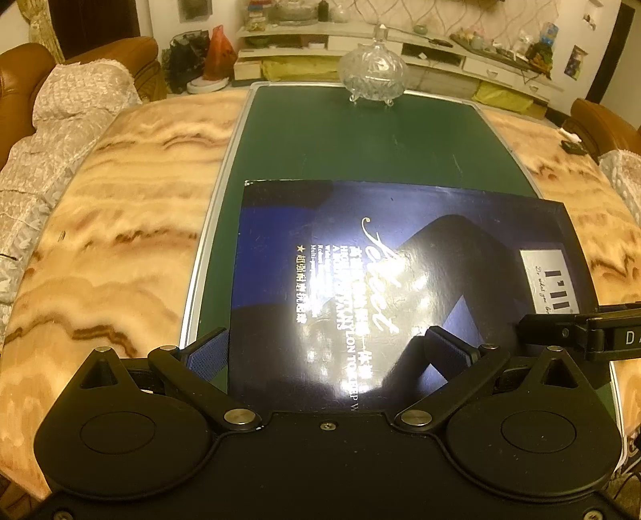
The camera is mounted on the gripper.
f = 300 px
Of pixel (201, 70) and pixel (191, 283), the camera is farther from pixel (201, 70).
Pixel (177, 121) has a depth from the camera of 0.524 meters.
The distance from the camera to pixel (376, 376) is 0.130 meters.
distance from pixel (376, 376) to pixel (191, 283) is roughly 0.250 meters
